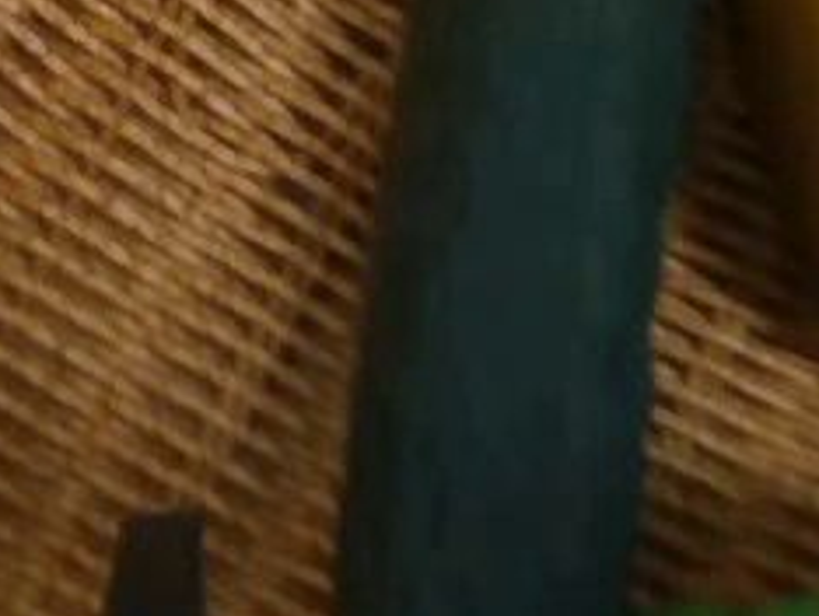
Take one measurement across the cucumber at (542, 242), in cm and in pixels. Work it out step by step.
Physical size ≈ 3.7 cm
Opposite edges: (379, 222), (661, 258)
Apparent size = √((661 − 379)² + (258 − 222)²) = 284 px
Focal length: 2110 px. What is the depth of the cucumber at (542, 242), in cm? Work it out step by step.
Depth = focal length × physical size ÷ apparent size = 2110 × 3.7 ÷ 284 = 27.5 cm
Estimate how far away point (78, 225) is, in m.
0.31
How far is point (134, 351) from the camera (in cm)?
30.6
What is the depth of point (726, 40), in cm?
32.0
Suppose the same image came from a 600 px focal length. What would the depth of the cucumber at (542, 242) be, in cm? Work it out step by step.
Depth = focal length × physical size ÷ apparent size = 600 × 3.7 ÷ 284 = 7.8 cm
